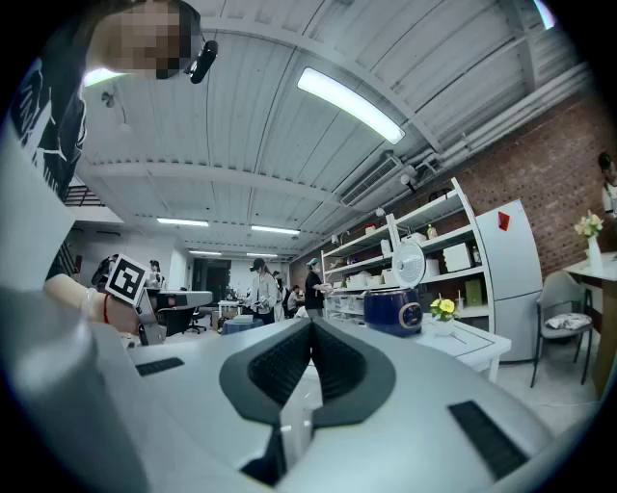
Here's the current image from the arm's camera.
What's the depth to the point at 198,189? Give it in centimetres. 220.7 centimetres
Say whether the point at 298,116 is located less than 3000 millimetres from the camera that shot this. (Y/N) Y
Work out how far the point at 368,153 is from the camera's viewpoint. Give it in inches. 73.6 inches
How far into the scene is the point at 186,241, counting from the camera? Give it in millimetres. 4394 millimetres
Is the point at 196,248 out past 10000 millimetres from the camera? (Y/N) N
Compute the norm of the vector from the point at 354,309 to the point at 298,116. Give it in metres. 2.943 metres
